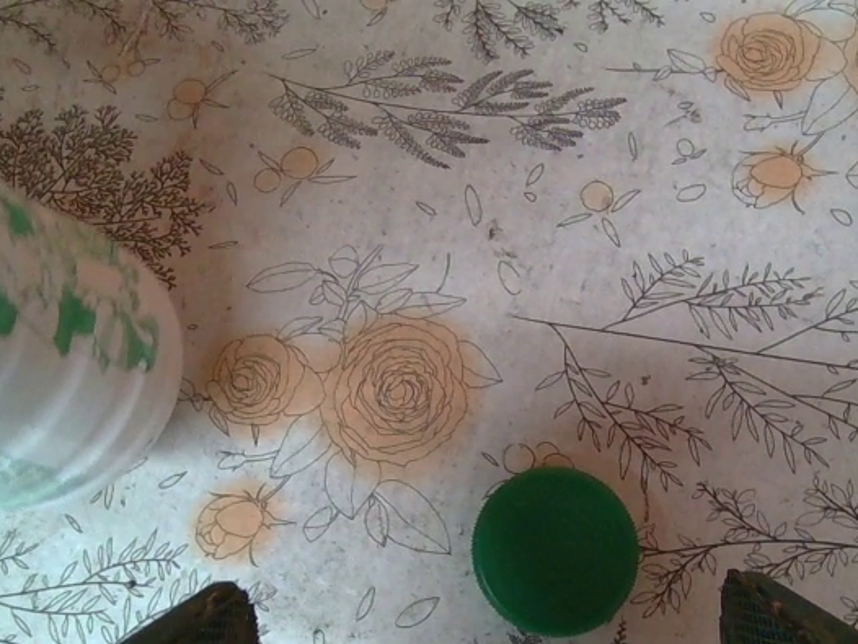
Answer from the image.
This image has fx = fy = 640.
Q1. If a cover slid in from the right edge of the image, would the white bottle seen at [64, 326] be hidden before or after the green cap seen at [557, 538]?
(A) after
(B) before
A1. (A)

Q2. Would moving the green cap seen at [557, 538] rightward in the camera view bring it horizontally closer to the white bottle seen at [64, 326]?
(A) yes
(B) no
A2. (B)

